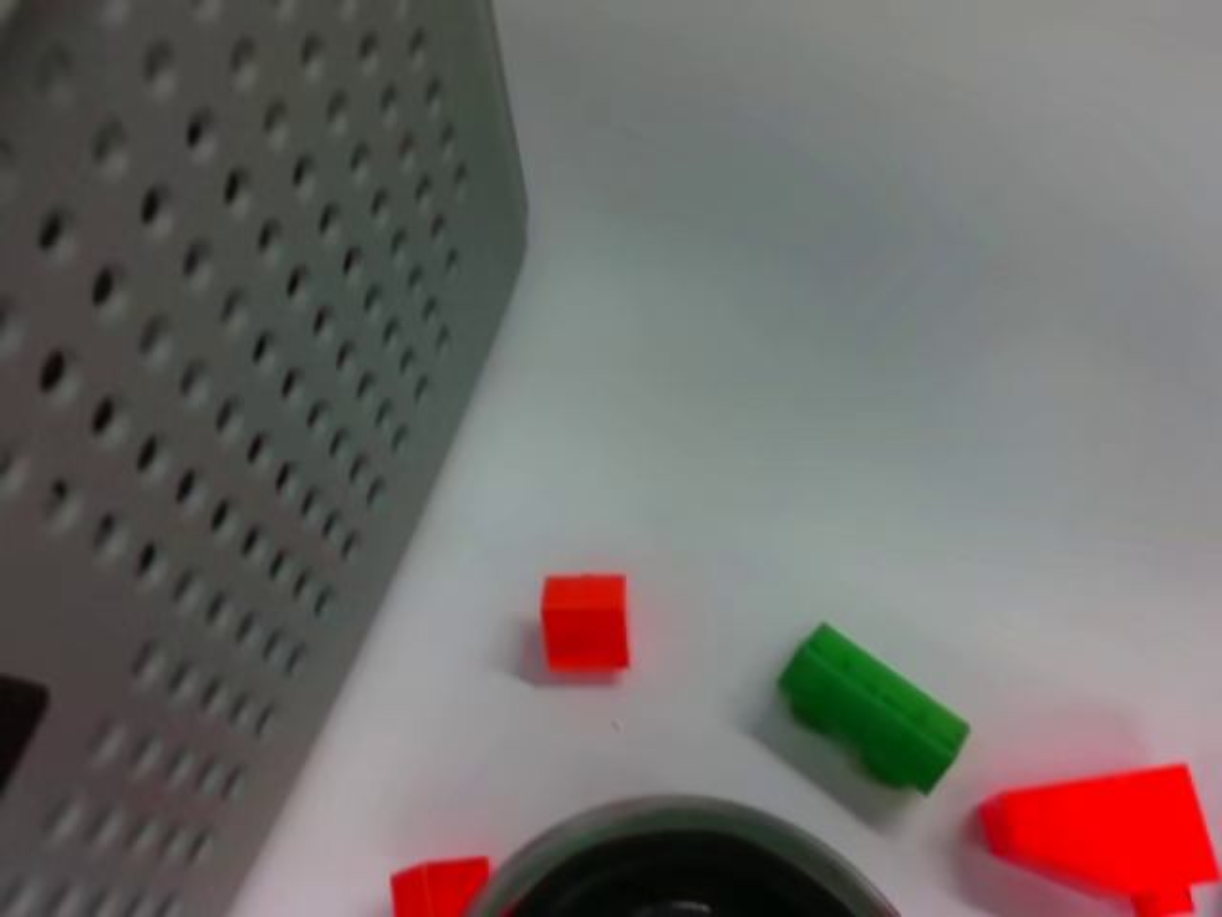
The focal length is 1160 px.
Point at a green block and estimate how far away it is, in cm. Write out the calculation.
Location: (873, 709)
Edges: (790, 660), (945, 770)
Size in the image = √((945 − 790)² + (770 − 660)²) = 190 px
True size ≈ 3.1 cm
Distance from the camera = focal length × true size / size in the image = 1160 × 3.1 / 190 = 18.9 cm
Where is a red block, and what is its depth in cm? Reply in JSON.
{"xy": [587, 619], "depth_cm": 21.3}
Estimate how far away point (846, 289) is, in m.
0.248
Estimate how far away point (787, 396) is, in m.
0.240
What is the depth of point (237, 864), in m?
0.196
